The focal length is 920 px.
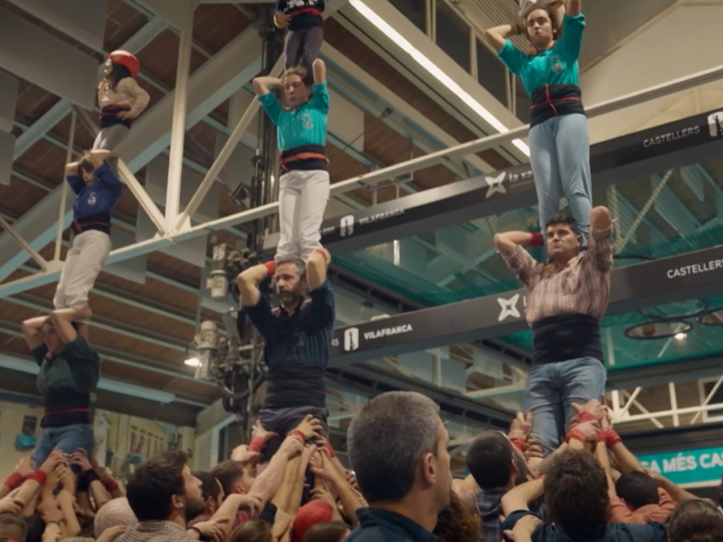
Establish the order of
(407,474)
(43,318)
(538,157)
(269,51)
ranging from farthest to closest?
(269,51) > (43,318) > (538,157) > (407,474)

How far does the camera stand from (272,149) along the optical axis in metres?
9.25

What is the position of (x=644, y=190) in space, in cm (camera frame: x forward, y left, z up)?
(875, -276, 78)

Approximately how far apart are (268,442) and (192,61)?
6442 millimetres

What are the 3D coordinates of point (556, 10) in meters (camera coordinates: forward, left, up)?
(5.09, -1.10, 1.47)

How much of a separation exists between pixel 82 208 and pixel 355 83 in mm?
4892

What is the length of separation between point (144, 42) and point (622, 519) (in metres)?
8.03

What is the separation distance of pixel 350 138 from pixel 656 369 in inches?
178

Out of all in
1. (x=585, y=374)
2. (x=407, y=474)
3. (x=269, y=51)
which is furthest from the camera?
(x=269, y=51)

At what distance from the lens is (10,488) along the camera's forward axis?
530cm

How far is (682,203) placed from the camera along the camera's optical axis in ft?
28.6

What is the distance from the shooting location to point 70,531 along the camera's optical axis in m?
4.89

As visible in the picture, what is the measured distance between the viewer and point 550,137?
494 centimetres

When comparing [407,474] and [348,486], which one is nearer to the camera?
[407,474]

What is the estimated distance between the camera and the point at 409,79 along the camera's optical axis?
10.7 metres

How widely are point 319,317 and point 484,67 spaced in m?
7.86

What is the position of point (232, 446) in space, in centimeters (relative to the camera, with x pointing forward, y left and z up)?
(1614, 219, -301)

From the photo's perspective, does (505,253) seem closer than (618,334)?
Yes

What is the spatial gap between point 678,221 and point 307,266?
16.3 ft

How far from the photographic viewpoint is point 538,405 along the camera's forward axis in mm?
4299

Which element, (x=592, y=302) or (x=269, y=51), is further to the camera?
(x=269, y=51)

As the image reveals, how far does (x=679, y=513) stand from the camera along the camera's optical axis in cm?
250

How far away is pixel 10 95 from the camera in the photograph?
31.4 feet
